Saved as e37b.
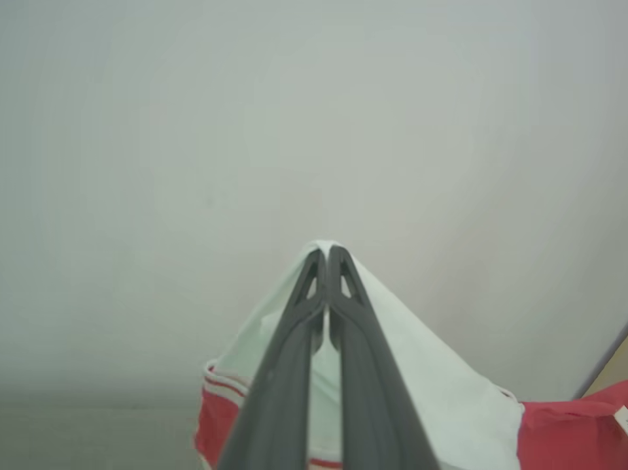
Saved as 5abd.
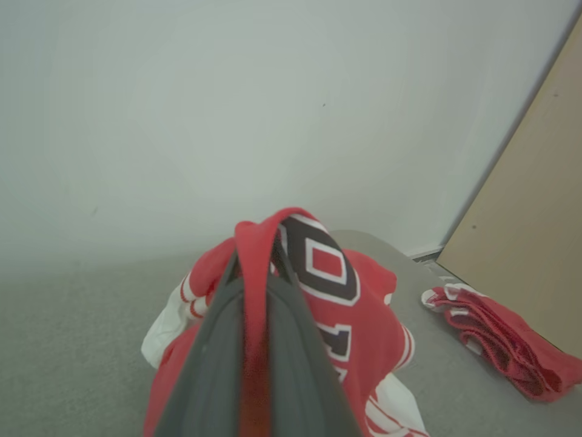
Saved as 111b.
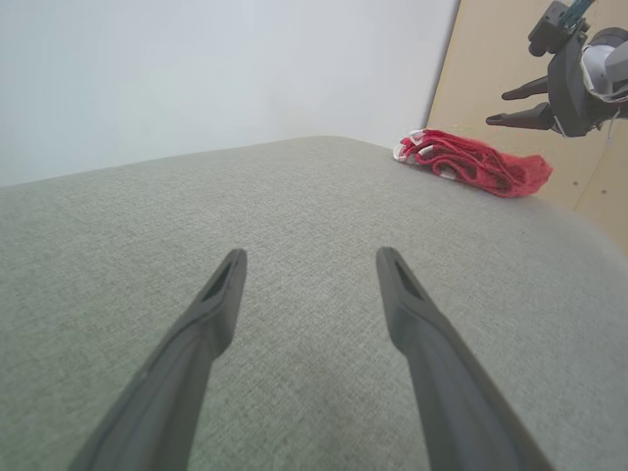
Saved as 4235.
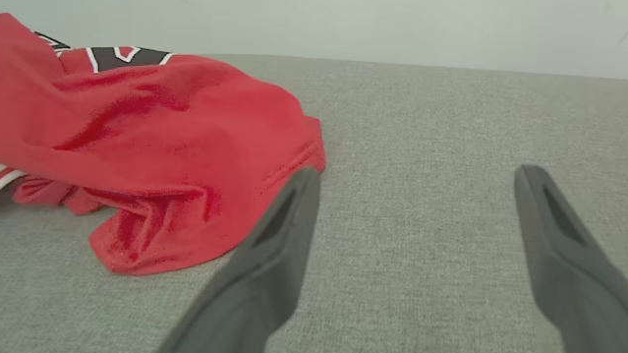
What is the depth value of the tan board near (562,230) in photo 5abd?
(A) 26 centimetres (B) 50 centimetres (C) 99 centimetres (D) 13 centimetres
C
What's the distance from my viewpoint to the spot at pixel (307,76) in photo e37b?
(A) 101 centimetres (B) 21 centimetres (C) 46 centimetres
C
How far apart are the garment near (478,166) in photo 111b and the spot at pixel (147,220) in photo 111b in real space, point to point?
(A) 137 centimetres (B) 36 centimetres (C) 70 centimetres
B
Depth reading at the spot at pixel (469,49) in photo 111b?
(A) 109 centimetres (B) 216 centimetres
A
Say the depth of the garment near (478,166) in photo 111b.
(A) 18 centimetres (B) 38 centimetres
B
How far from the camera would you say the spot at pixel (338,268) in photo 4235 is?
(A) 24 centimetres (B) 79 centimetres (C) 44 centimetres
A
